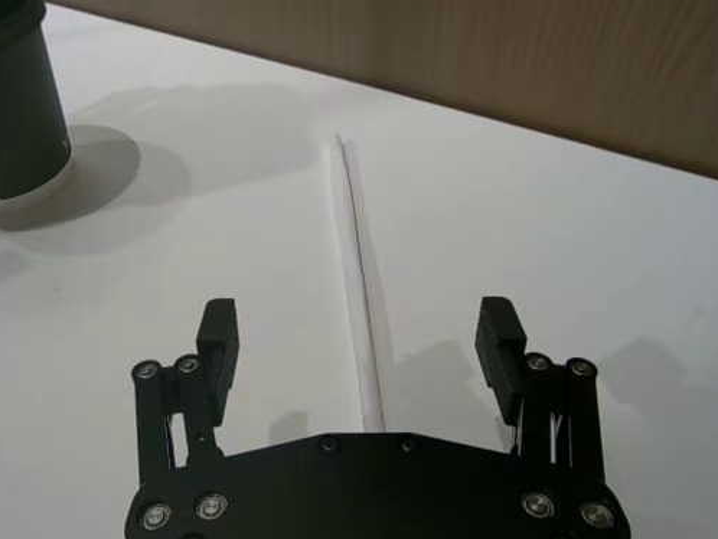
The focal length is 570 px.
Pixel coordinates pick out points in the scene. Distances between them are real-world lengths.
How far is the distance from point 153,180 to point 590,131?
241mm

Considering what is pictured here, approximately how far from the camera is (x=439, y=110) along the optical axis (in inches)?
13.71

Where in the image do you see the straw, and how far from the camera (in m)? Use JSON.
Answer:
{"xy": [351, 228], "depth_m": 0.280}

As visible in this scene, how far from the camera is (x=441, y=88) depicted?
0.342 meters

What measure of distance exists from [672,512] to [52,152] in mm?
303

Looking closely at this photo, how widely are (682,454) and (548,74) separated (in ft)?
0.642

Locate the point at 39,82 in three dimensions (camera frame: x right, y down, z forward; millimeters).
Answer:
(-148, -86, 248)

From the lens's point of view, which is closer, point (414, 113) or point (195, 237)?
point (195, 237)

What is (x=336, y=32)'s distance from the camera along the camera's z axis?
0.350 meters

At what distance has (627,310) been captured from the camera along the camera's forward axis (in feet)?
0.857

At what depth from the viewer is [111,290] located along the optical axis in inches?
9.71

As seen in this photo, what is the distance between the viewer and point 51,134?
0.874 ft

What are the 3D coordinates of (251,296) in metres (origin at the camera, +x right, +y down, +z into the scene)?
(-0.048, 0.012, 0.250)

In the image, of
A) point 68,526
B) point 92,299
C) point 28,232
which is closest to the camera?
point 68,526

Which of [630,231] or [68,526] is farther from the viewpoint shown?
[630,231]

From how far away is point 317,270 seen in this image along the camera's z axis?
0.863 feet

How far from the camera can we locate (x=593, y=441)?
14.2cm

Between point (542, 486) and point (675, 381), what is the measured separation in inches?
6.03
